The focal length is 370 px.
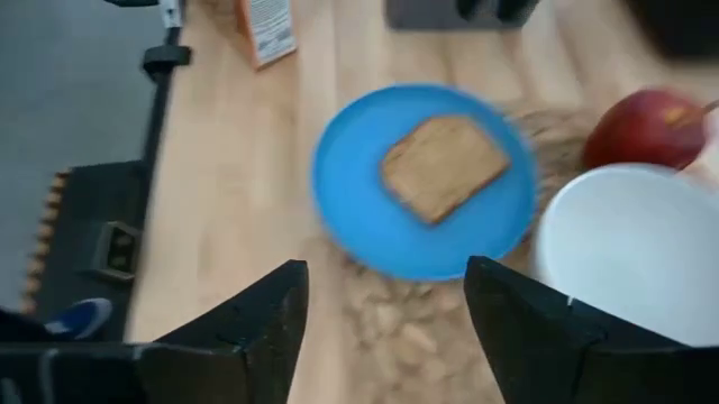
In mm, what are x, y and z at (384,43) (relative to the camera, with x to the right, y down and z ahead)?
(35, -197, 443)

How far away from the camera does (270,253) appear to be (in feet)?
1.106

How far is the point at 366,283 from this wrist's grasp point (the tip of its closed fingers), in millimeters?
210

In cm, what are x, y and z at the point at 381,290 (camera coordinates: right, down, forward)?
(2.1, 7.3, 31.1)

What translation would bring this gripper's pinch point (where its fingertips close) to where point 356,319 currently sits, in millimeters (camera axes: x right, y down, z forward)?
(-10, 77, 194)

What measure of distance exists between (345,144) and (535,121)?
20.2cm

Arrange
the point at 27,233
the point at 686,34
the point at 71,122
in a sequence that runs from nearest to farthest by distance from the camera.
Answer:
the point at 686,34 → the point at 27,233 → the point at 71,122

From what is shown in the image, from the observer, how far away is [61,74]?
5.075 feet

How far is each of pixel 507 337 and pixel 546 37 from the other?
0.470 m

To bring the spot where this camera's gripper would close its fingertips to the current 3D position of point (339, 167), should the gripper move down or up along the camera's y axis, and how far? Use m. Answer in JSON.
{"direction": "up", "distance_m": 0.053}

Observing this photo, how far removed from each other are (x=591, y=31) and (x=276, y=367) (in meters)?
0.535

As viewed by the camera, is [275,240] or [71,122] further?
[71,122]

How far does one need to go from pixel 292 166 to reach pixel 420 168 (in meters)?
0.130

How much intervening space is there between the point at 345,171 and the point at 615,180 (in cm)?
21.7

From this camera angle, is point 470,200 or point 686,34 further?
point 686,34

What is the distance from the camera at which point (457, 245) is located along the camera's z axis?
31.4 centimetres

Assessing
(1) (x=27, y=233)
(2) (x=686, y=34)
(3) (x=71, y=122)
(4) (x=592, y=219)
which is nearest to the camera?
(4) (x=592, y=219)

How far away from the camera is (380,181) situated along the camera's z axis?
34.4 cm

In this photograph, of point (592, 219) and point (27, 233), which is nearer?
point (592, 219)

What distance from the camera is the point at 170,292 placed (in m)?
0.324

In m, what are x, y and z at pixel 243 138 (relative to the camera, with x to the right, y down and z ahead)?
(-0.121, -0.071, 0.391)

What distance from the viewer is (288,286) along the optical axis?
0.267 feet

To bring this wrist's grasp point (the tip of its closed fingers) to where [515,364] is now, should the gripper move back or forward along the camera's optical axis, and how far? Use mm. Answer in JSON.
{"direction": "back", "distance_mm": 29}

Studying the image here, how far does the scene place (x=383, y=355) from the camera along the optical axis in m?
0.291

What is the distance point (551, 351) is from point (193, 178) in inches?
14.54

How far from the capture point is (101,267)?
295 millimetres

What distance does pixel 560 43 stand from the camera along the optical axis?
1.428ft
